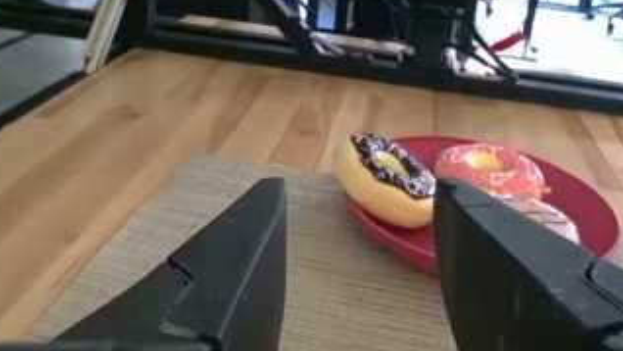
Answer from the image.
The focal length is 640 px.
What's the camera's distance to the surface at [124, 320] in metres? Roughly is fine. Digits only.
0.06
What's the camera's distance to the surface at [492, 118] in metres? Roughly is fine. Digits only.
0.68
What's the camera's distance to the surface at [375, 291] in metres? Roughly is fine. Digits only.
0.40
